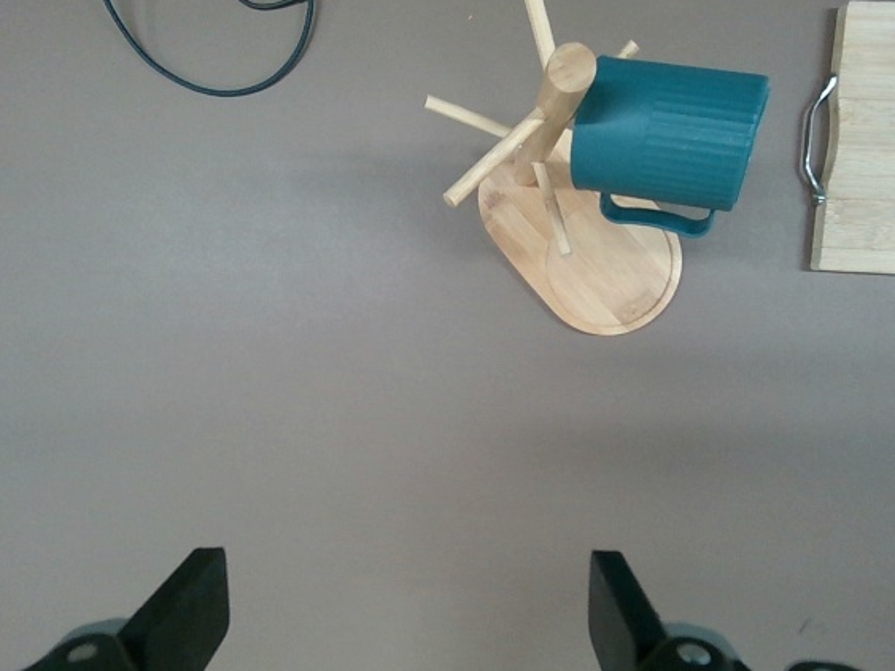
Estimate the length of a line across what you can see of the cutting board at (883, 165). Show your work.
True span ≈ 23.8 cm
Edge pixels: (880, 272), (889, 3)
Apparent span = √((889 - 880)² + (272 - 3)²) = 269 px
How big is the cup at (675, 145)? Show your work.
True span ≈ 9.8 cm
Edge pixels: (574, 126), (748, 160)
Apparent span = √((748 - 574)² + (160 - 126)²) = 177 px
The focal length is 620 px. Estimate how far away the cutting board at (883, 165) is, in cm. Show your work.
Depth = focal length × true span / apparent span = 620 × 23.8 / 269 = 54.9 cm
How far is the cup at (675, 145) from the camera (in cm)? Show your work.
Depth = focal length × true span / apparent span = 620 × 9.8 / 177 = 34.3 cm
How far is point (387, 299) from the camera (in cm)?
60.8
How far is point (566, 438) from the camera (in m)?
0.615
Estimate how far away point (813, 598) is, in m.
0.621
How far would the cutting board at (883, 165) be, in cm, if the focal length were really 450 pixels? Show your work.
Depth = focal length × true span / apparent span = 450 × 23.8 / 269 = 39.8 cm
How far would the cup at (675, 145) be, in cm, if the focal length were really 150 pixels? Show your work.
Depth = focal length × true span / apparent span = 150 × 9.8 / 177 = 8.3 cm
